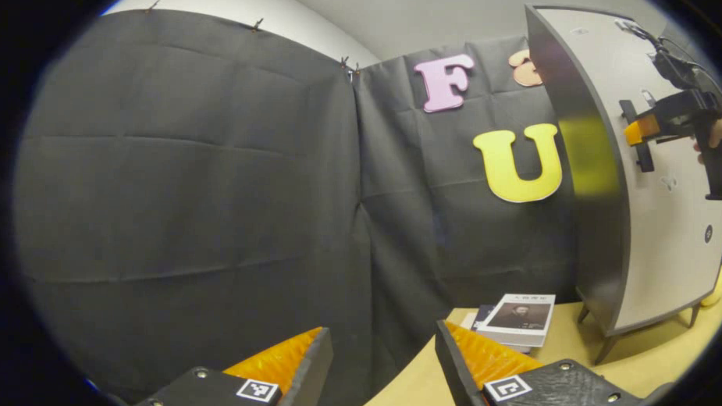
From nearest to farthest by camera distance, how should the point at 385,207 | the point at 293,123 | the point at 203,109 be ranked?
the point at 203,109 < the point at 293,123 < the point at 385,207

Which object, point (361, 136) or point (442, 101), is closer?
point (442, 101)

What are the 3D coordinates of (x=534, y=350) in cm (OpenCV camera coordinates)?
(46.7, 46.7, 44.2)

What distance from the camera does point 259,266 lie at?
69.1cm

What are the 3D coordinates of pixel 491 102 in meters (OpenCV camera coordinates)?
(0.564, -0.507, 0.904)

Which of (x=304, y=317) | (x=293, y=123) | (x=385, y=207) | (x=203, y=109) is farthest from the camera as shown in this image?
(x=385, y=207)

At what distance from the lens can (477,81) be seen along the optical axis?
94.5 centimetres

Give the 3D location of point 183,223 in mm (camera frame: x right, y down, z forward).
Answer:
(-472, 60, 537)

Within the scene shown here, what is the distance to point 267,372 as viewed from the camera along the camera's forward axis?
8.5cm

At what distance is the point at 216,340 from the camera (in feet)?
1.683

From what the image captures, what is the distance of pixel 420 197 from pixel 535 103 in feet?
2.309

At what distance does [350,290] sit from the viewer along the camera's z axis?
94.4 cm

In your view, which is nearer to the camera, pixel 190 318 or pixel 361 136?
pixel 190 318

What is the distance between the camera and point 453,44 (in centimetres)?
101.1

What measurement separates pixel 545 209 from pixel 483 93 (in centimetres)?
63.9

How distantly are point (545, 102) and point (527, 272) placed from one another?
2.669 feet

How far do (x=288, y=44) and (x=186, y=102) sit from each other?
649 millimetres

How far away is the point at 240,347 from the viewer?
21.95 inches

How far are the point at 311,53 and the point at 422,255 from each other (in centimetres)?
124.4

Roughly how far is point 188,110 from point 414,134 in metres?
0.912

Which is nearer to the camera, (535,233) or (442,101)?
(535,233)

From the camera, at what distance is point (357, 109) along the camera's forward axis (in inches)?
47.95

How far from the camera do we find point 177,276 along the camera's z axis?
0.490 meters
